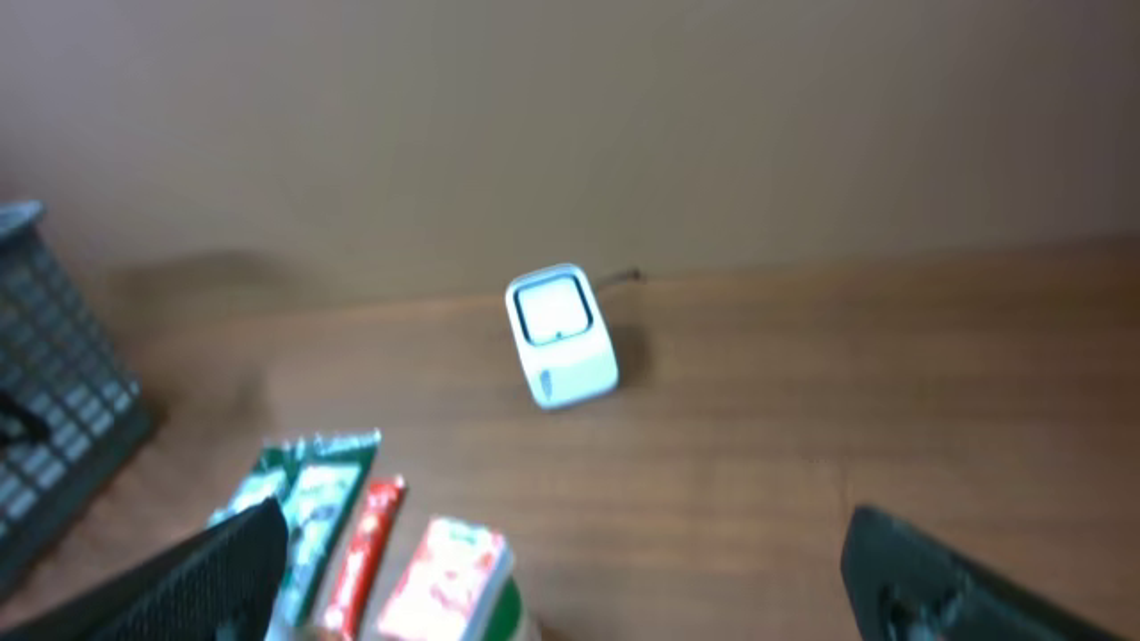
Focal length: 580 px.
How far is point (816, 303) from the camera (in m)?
0.620
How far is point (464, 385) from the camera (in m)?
0.648
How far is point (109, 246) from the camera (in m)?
0.876
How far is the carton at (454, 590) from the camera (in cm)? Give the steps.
Physical size: about 5.8 cm
Edge pixels: (404, 569), (491, 606)
Size in pixels = sqrt((491 - 404)^2 + (606 - 569)^2) = 95 px
Depth = focal length * physical size / size in pixels = 580 * 5.8 / 95 = 35.4 cm
